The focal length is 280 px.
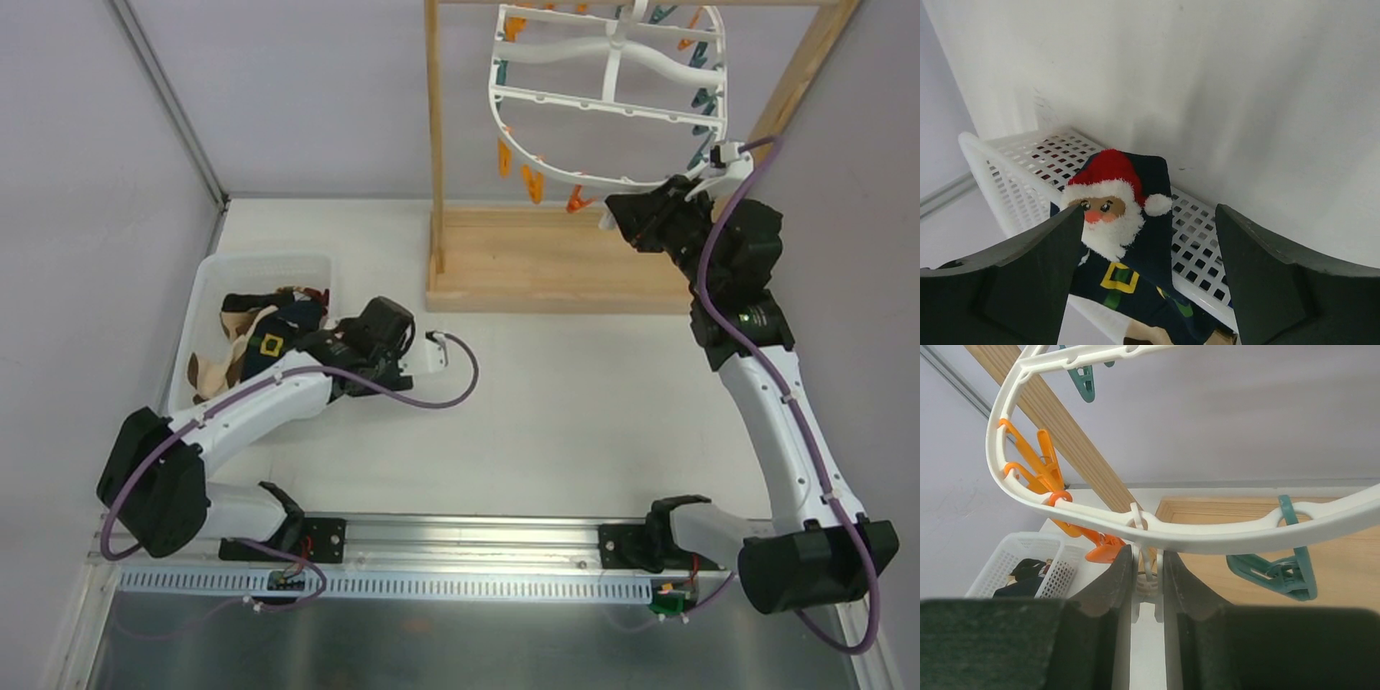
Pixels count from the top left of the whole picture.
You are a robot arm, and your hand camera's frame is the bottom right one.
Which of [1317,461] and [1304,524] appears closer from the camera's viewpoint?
[1304,524]

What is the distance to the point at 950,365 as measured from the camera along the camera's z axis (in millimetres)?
706

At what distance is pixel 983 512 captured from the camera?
2.715ft

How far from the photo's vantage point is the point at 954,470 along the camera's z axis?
0.76m

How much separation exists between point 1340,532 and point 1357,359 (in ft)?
1.35

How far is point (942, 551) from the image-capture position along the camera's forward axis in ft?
2.45

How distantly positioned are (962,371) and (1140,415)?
1.623 feet

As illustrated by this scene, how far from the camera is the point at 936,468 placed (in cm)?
72.2

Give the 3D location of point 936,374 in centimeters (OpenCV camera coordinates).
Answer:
(-54.5, -37.1, 70.6)

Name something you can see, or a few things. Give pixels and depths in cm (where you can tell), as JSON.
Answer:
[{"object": "white peg", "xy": [1148, 586], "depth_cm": 13.0}, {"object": "teal peg", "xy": [1279, 564]}]

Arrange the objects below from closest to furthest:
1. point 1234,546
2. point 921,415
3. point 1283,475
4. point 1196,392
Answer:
1. point 1234,546
2. point 1196,392
3. point 1283,475
4. point 921,415

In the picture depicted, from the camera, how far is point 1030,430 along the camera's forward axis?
850 mm

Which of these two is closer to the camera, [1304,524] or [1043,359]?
[1304,524]

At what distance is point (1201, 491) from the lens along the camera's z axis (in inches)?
27.70

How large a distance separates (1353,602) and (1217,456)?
37.2cm

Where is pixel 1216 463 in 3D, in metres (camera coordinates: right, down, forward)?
(0.151, -0.132, 0.647)

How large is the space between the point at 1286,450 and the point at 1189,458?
0.701 ft

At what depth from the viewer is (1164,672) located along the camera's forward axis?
485 mm
